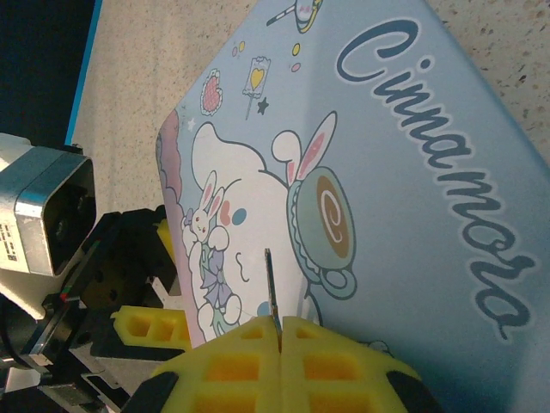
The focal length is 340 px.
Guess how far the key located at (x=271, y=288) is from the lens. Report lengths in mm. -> The depth is 101 mm.
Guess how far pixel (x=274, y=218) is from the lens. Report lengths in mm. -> The depth is 107 mm.
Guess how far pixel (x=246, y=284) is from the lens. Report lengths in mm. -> The depth is 114 mm.
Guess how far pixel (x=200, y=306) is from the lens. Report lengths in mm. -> The depth is 131 mm.
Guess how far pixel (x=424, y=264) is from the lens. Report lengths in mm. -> The depth is 75 mm.
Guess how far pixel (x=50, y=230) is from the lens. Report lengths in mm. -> The depth is 128 mm.
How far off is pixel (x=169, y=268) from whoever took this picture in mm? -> It's 213 mm away.
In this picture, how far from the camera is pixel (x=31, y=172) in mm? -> It's roughly 130 mm from the lens.
